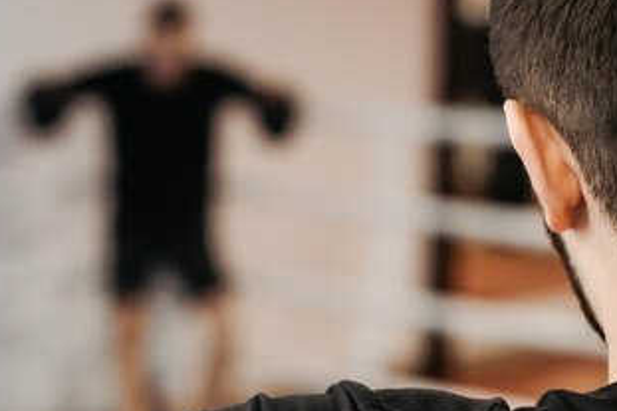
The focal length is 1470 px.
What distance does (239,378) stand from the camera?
5.02 m

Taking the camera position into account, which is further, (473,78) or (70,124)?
(473,78)

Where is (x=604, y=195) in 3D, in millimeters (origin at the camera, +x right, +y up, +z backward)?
(142, 5, -704)

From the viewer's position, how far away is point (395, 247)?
5.79m

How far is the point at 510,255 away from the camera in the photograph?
6.33 m

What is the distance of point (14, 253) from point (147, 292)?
48 centimetres

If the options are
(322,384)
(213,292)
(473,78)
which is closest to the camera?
(213,292)

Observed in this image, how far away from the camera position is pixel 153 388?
4.82 m

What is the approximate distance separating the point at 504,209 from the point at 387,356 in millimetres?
779

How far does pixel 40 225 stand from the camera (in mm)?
4489

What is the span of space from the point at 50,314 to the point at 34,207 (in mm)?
333

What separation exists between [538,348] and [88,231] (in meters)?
1.99

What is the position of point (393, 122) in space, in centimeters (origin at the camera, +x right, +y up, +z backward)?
(23, 22, -392)

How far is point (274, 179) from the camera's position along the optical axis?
5235 mm

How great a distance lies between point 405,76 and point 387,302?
1.34 metres

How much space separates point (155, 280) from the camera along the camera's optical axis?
424 cm

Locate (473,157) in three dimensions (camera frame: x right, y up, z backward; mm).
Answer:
(675, 195, -6030)

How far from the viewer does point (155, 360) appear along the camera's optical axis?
4874 mm

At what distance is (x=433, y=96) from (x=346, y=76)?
517 millimetres

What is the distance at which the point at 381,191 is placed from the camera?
509 centimetres

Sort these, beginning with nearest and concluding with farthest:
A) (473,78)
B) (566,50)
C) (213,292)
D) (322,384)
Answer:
(566,50) → (213,292) → (322,384) → (473,78)

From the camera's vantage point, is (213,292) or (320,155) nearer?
(213,292)

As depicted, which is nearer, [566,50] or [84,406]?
[566,50]
